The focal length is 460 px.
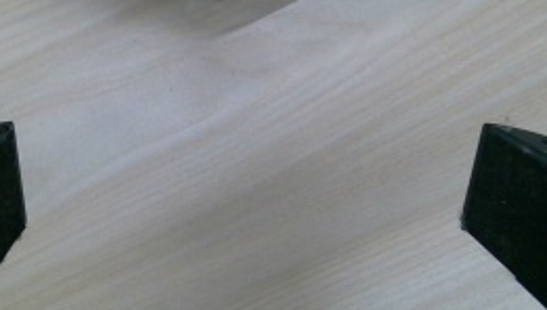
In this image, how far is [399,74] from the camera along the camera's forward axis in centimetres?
18.7

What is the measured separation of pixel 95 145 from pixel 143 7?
64 millimetres

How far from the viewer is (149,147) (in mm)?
182

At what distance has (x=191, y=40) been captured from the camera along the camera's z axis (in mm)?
189

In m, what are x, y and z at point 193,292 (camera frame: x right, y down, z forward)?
(-0.031, 0.052, 0.173)

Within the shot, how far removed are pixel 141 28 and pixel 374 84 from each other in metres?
0.100

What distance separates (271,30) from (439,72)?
0.068 m

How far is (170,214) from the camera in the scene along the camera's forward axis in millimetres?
177

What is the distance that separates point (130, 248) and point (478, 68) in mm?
153

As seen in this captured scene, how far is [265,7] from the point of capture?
0.627 feet

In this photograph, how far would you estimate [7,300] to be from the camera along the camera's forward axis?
0.171 meters

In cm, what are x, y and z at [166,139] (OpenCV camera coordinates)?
(-4.4, -0.6, 18.2)

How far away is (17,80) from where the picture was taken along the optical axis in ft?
0.609

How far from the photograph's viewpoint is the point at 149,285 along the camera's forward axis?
0.173 metres

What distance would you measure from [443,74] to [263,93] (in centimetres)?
7.0

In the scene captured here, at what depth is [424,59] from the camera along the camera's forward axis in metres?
0.188

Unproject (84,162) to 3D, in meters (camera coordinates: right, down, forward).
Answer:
(-0.078, 0.003, 0.181)

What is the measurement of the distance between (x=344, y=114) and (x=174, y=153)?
0.069m
